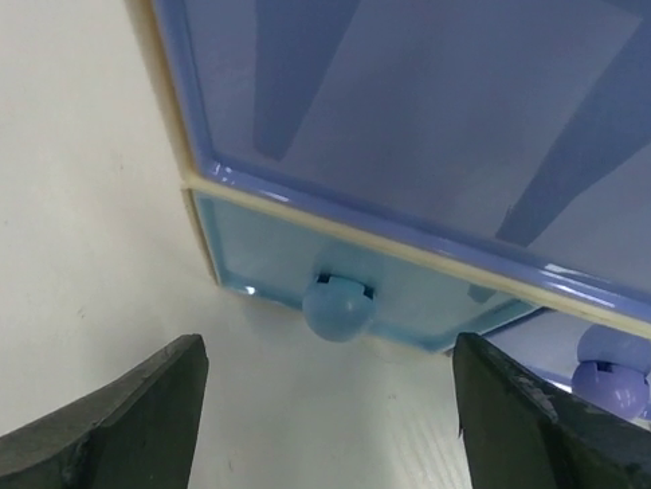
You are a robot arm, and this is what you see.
The gripper tips — how far from the round knob @ <337, 305>?
=> 1.1 centimeters
